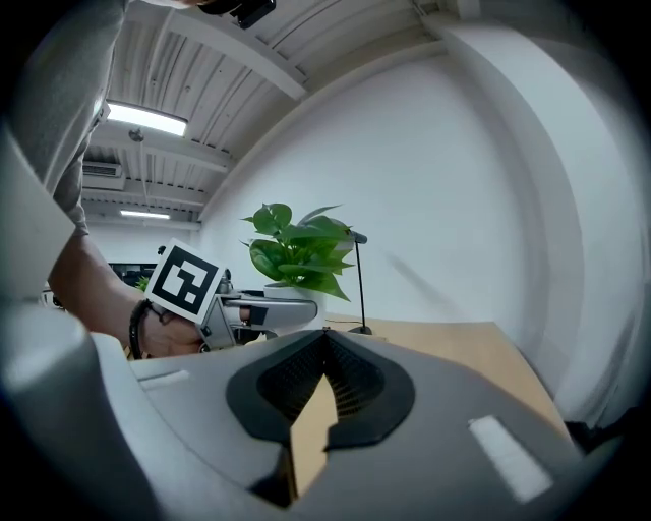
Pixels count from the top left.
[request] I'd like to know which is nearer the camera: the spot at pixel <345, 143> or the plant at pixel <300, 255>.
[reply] plant at pixel <300, 255>
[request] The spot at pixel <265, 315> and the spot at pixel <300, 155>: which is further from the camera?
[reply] spot at pixel <300, 155>
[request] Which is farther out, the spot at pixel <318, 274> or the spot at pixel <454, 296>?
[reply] spot at pixel <454, 296>
